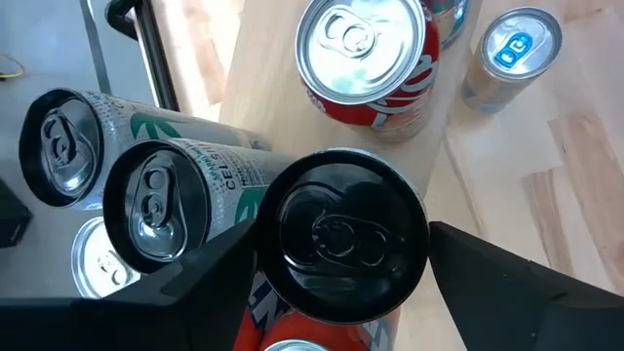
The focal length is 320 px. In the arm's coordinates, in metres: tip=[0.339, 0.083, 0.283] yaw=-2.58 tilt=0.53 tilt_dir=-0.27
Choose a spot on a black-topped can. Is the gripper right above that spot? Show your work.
Black-topped can: at (343, 227)
Where the gripper would land: (343, 233)
Gap right in the picture ≈ 0.003 m
Gap up in the picture ≈ 0.003 m
Picture right, in the arm's axes = (cos(yaw), sin(yaw)) = (cos(-2.58), sin(-2.58)) = (-0.846, -0.533)
Picture up, in the arm's axes = (-sin(yaw), cos(yaw)) = (0.533, -0.846)
Move = gap right * picture right + gap up * picture up = 0.003 * (-0.846, -0.533) + 0.003 * (0.533, -0.846) = (-0.001, -0.004) m
Goal = tip + move = (0.339, 0.083) + (-0.001, -0.004) = (0.338, 0.079) m
Distance to move = sqrt((-0.001)^2 + (-0.004)^2) = 0.004 m
Lined up (within 0.02 m)? 0.004 < 0.02, so yes
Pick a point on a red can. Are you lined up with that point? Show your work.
Red can: at (369, 336)
Where the gripper would land: (343, 233)
Gap right in the picture ≈ -0.002 m
Gap up in the picture ≈ -0.057 m
Picture right, in the arm's axes = (cos(yaw), sin(yaw)) = (cos(-2.58), sin(-2.58)) = (-0.846, -0.533)
Picture up, in the arm's axes = (-sin(yaw), cos(yaw)) = (0.533, -0.846)
Move = gap right * picture right + gap up * picture up = -0.002 * (-0.846, -0.533) + (-0.057) * (0.533, -0.846) = (-0.029, 0.049) m
Goal = tip + move = (0.339, 0.083) + (-0.029, 0.049) = (0.310, 0.132) m
Distance to move = sqrt((-0.029)^2 + 0.049^2) = 0.057 m
Lined up (within 0.02 m)? 0.057 >= 0.02, so no
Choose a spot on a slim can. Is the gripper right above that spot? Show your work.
Slim can: at (83, 127)
Where the gripper would land: (343, 233)
Gap right in the picture ≈ -0.111 m
Gap up in the picture ≈ 0.041 m
Picture right, in the arm's axes = (cos(yaw), sin(yaw)) = (cos(-2.58), sin(-2.58)) = (-0.846, -0.533)
Picture up, in the arm's axes = (-sin(yaw), cos(yaw)) = (0.533, -0.846)
Move = gap right * picture right + gap up * picture up = -0.111 * (-0.846, -0.533) + 0.041 * (0.533, -0.846) = (0.116, 0.024) m
Goal = tip + move = (0.339, 0.083) + (0.116, 0.024) = (0.455, 0.107) m
Distance to move = sqrt(0.116^2 + 0.024^2) = 0.118 m
Lined up (within 0.02 m)? 0.118 >= 0.02, so no
